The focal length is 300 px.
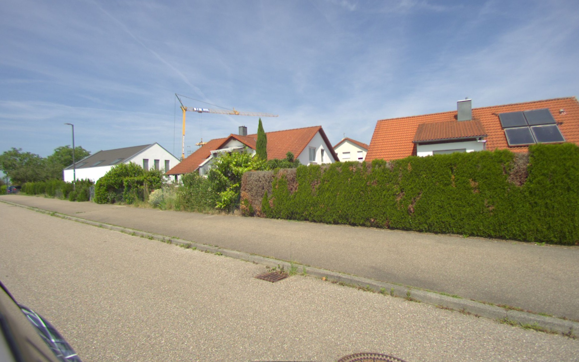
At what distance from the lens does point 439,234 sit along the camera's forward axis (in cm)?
681

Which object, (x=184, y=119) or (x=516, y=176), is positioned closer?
(x=516, y=176)

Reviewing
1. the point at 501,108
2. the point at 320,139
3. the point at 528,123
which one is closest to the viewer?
the point at 528,123

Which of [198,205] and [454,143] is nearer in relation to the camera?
[198,205]

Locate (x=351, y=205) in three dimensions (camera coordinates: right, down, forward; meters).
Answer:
(1.82, 0.67, 8.20)

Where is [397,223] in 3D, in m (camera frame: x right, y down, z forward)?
(2.79, 1.04, 7.47)

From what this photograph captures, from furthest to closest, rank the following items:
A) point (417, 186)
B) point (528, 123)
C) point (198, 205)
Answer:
point (528, 123) → point (198, 205) → point (417, 186)

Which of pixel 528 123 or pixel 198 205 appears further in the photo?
pixel 528 123

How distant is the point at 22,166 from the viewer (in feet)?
158

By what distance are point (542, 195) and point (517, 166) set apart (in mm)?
682

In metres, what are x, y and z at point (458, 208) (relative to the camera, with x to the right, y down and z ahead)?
(3.80, 0.61, 6.58)

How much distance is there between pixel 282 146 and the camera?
84.6 ft

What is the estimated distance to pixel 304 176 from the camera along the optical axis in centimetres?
943

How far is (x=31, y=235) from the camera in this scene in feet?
31.0

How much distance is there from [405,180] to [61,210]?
18.8m

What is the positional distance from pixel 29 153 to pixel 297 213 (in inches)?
2546

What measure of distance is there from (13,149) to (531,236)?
69446 mm

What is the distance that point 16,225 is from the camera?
12125mm

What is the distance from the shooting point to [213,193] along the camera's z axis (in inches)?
489

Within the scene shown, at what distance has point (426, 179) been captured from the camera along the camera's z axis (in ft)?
23.1

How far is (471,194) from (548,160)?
1.41 metres

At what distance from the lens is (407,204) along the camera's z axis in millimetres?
7271

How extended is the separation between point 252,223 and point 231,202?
2.67 m
